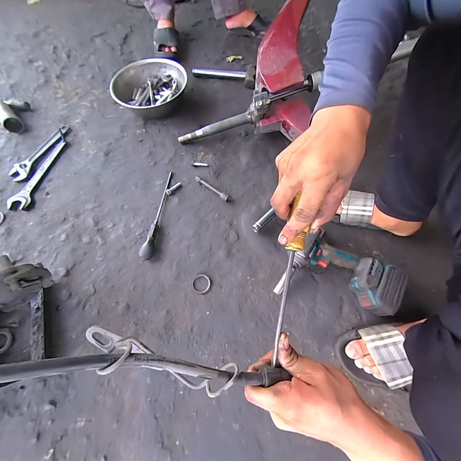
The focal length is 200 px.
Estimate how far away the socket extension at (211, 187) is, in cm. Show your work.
Edges: (195, 177), (231, 201)
Actual size ~ 13.5 cm
Size in pixels = sqrt((231 - 195)**2 + (201 - 177)**2) = 43 px
Distance from the camera = focal length * actual size / size in pixels = 200 * 13.5 / 43 = 62.8 cm
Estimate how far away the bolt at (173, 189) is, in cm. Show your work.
Edges: (166, 194), (180, 183)
Actual size ~ 5.7 cm
Size in pixels = sqrt((180 - 166)**2 + (194 - 183)**2) = 18 px
Distance from the camera = focal length * actual size / size in pixels = 200 * 5.7 / 18 = 63.3 cm
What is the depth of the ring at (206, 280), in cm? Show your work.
Edges: (202, 273), (202, 295)
Actual size ~ 5.6 cm
Size in pixels = 295 - 273 = 22 px
Distance from the camera = focal length * actual size / size in pixels = 200 * 5.6 / 22 = 50.9 cm
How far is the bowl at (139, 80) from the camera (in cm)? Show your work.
Edges: (109, 91), (186, 73)
Actual size ~ 29.2 cm
Size in pixels = sqrt((186 - 109)**2 + (91 - 73)**2) = 79 px
Distance from the camera = focal length * actual size / size in pixels = 200 * 29.2 / 79 = 73.9 cm
